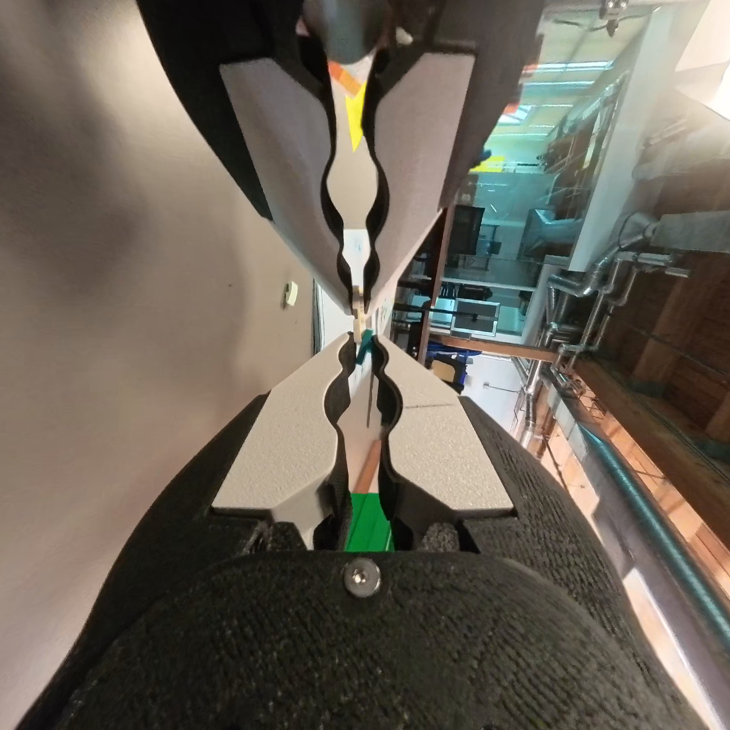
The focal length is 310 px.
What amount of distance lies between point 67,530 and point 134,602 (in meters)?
0.10

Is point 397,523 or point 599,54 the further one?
point 599,54

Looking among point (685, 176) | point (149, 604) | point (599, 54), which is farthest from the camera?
point (599, 54)

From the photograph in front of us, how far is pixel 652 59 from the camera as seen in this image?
350.9 cm

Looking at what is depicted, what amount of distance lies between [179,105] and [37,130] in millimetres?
58

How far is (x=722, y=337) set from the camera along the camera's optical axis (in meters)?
3.00

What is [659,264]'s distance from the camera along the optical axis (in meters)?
3.20

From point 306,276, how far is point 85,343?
176mm

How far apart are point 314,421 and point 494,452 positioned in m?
0.05

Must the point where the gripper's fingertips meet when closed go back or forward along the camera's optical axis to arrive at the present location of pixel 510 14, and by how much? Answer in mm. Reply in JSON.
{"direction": "back", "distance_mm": 82}

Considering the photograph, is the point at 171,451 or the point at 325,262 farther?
the point at 171,451

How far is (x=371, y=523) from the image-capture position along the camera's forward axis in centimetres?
42.8

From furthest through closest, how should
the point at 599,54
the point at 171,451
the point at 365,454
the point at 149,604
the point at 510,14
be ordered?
the point at 599,54, the point at 365,454, the point at 171,451, the point at 510,14, the point at 149,604

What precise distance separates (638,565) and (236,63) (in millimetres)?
3581

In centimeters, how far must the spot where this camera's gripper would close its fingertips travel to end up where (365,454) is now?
60.0

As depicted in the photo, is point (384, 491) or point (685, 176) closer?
point (384, 491)

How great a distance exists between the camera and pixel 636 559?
2.42 m

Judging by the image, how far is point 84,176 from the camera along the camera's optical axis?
0.10 m

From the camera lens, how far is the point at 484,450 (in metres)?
0.08

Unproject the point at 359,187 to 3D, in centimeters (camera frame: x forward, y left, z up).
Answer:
(35.0, 0.6, 20.3)

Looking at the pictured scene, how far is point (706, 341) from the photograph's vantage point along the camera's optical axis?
125.26 inches

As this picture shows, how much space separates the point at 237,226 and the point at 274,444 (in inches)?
5.54

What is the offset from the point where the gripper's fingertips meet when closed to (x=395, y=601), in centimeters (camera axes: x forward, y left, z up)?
(-10.6, -0.5, -5.0)

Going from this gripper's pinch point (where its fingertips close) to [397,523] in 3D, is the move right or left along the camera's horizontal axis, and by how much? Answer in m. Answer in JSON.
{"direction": "right", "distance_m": 0.043}

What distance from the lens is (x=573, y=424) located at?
3.90 meters

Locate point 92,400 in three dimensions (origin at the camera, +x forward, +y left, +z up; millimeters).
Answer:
(112, 100, -13)

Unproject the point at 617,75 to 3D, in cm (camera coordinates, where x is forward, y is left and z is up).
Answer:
(415.1, -341.9, 392.9)
